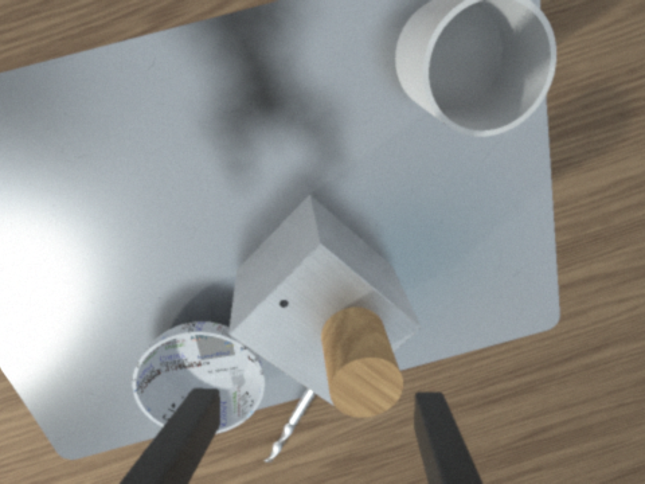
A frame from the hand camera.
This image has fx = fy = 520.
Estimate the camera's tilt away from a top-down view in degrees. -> Approx. 25 deg.
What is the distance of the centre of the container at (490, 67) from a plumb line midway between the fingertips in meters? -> Approx. 0.125 m.
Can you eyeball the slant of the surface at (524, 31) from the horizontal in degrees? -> Approx. 89 deg.
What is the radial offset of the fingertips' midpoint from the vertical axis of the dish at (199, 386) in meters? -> Approx. 0.091 m.
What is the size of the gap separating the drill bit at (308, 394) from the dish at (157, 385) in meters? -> Approx. 0.035 m.
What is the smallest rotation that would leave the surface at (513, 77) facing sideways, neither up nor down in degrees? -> Approx. 1 deg.
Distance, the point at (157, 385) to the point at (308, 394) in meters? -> Approx. 0.090 m.
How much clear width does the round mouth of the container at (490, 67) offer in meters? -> Approx. 0.051 m.
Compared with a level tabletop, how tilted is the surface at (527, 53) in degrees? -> Approx. 89 deg.
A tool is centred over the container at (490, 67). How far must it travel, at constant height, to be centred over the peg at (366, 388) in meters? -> Approx. 0.130 m.
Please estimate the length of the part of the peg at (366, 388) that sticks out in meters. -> Approx. 0.038 m.
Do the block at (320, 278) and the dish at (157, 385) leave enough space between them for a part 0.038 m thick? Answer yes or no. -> No.
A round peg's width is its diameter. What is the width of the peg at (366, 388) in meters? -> Approx. 0.030 m.
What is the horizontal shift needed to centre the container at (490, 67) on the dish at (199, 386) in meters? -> Approx. 0.216 m.
